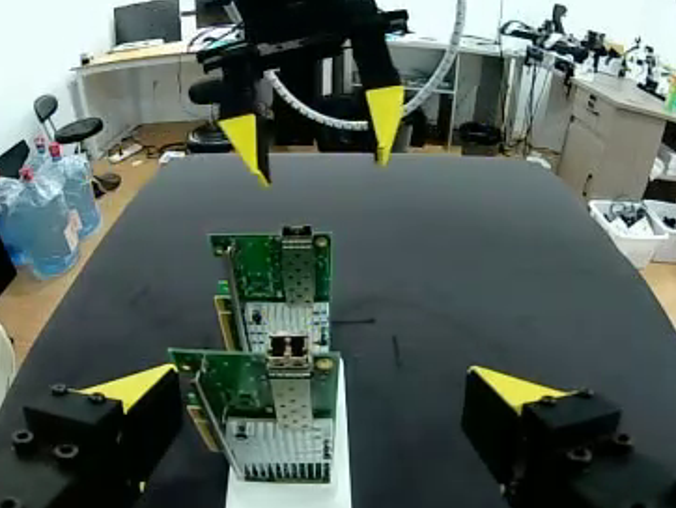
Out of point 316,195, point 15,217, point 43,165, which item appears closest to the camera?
point 316,195

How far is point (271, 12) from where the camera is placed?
0.687 feet

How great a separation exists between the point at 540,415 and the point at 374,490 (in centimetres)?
20.2

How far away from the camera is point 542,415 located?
0.237 ft

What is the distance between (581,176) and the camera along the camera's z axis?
1.742 m

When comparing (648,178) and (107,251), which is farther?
(648,178)

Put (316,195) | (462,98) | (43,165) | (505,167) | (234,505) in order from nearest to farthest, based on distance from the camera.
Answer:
(234,505) < (316,195) < (505,167) < (43,165) < (462,98)

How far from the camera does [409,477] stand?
238 millimetres

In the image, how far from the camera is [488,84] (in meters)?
2.491

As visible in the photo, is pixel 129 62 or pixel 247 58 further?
pixel 129 62

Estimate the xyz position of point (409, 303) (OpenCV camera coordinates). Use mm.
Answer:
(70, 48, 377)

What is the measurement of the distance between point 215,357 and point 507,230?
434 mm

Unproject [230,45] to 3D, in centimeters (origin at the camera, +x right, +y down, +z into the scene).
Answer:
(-6.8, -13.3, 21.9)

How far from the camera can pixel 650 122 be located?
1.409m

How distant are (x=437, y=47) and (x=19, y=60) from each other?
2561mm

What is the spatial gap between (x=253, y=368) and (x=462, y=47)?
2.508 metres

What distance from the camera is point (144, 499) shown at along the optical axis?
0.681ft

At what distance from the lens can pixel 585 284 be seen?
39.3 centimetres

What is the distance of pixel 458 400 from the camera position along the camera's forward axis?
0.288 metres

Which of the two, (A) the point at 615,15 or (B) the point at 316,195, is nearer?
(B) the point at 316,195

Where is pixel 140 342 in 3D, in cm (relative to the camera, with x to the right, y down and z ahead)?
(-17.8, 8.4, 32.1)

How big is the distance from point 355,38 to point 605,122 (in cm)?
186.6

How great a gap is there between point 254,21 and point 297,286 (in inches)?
6.56
